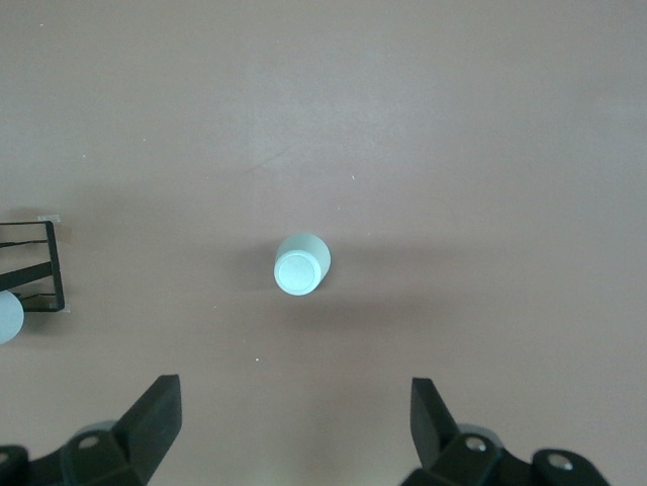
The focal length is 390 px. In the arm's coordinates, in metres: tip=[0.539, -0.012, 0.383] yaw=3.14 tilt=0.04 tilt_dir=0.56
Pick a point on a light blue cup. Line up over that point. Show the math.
Light blue cup: at (301, 263)
Spot straight below the gripper: (325, 252)
Error right in the image ≈ -0.026 m
Error up in the image ≈ -0.005 m
Image right, in the arm's axes = (cos(yaw), sin(yaw)) = (cos(3.14), sin(3.14)) = (-1.000, 0.002)
Image up, in the arm's axes = (-sin(yaw), cos(yaw)) = (-0.002, -1.000)
Move = error right × image right + error up × image up = -0.026 × (-1.000, 0.002) + (-0.005) × (-0.002, -1.000) = (0.026, 0.005) m
New position = tip + move = (0.539, -0.012) + (0.026, 0.005) = (0.565, -0.007) m
Length of the move = √(0.026² + 0.005²) = 0.026 m
Lined up before the move (within 0.02 m)? 0.026 ≥ 0.02, so no
